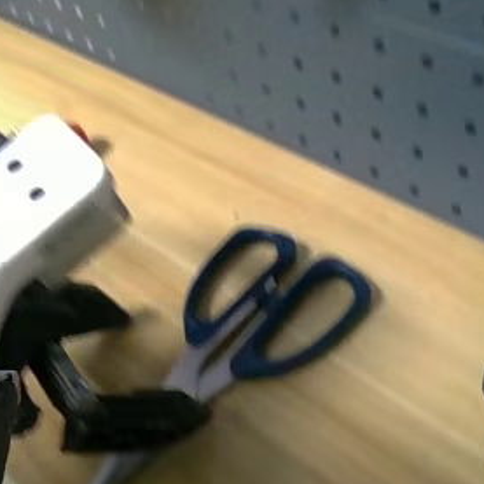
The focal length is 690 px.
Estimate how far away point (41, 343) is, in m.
0.280
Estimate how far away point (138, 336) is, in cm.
35.3
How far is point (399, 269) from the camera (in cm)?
33.8
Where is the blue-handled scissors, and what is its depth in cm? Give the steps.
Location: (224, 353)
Edge pixels: (188, 299), (332, 347)
Size in the image = sqrt((332 - 188)^2 + (347 - 299)^2) = 152 px
Physical size ≈ 7.7 cm
Distance = focal length * physical size / size in the image = 690 * 7.7 / 152 = 35.0 cm
